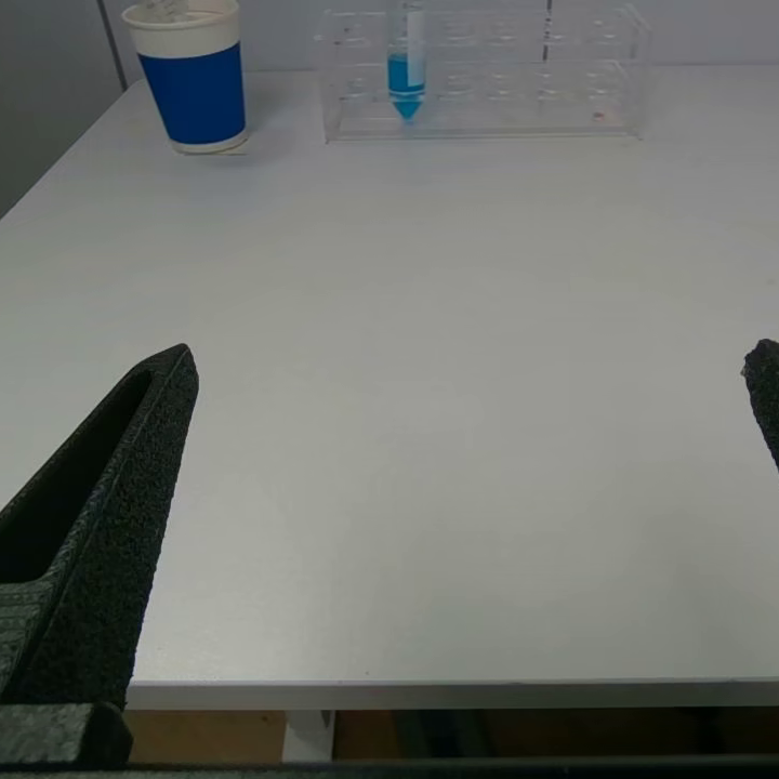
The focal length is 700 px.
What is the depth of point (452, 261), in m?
0.399
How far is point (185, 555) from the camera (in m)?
0.256
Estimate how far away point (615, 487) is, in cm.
27.4
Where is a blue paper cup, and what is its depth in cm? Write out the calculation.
Position in the image: (188, 47)
Endpoints: (147, 80), (241, 73)
Size in pixels = sqrt((241 - 147)**2 + (80 - 73)**2) = 94 px
Physical size ~ 6.5 cm
Depth = focal length * physical size / size in pixels = 700 * 6.5 / 94 = 48.4 cm
